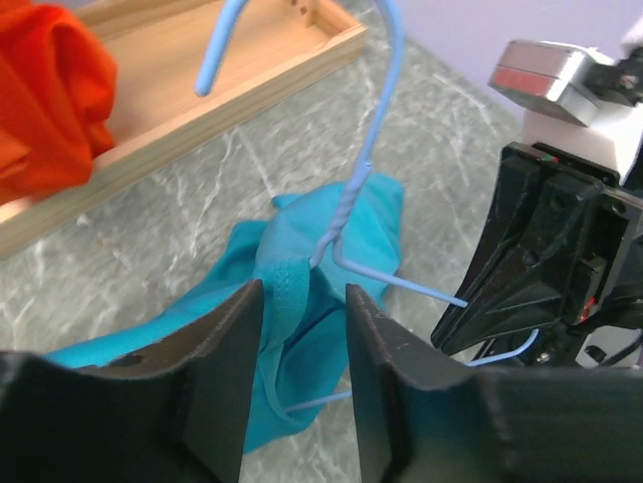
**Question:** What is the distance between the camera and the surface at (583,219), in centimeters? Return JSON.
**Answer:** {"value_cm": 19.3}

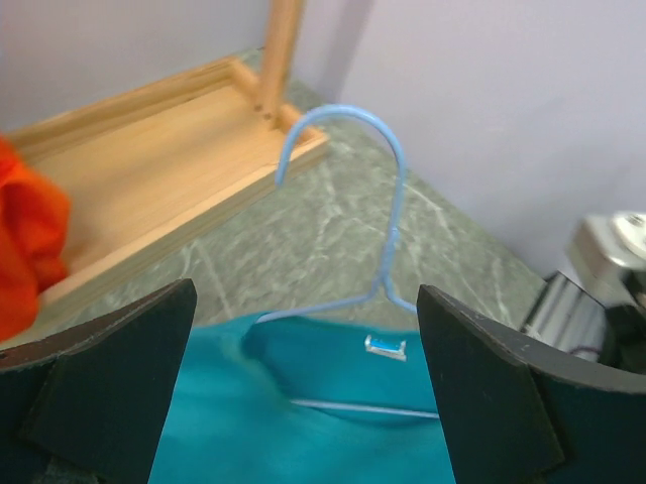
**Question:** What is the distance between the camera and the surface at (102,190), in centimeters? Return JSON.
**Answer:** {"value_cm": 52.7}

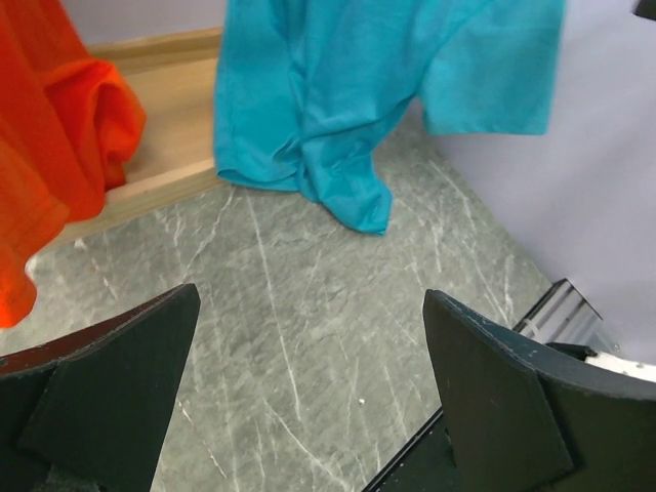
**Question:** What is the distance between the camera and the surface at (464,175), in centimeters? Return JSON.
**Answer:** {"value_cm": 75.5}

